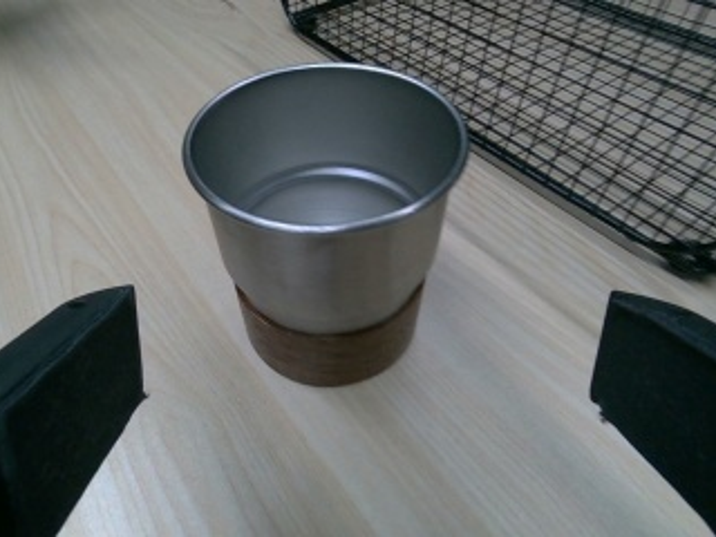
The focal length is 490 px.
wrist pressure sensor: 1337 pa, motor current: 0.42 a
Q1. Between the metal cup at (325,211) and the spot at pixel (305,50), which is at greater depth? Use a full sentence.
A1. In terms of distance to the camera, between the metal cup at (325,211) and the spot at pixel (305,50) the larger belongs to the spot at pixel (305,50).

Q2. Is the spot at pixel (296,180) nearer than 10 centimeters to the camera or not?
A2. nope

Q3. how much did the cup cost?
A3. i can't tell the price of the cup from a photo.

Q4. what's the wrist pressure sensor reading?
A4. the wrist pressure sensor reads 1337 pa.

Q5. From where the camera is, is the spot at pixel (347,142) the more distant one compared to the spot at pixel (195,231)?
A5. nope

Q6. Say which is nearer to the lens: the spot at pixel (484,59) or the spot at pixel (63,267). Use a full sentence.
A6. Looking at the spot at pixel (484,59) and the spot at pixel (63,267), the camera sits closer to the spot at pixel (63,267).

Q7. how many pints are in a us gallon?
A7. there are 8 us pints in a us gallon.

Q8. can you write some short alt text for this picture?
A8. an empty silver cup with a brown band around its base stands on a light wooden surface between two dark gripper fingers.

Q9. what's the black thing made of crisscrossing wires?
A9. it looks like a black wire mesh basket or tray.

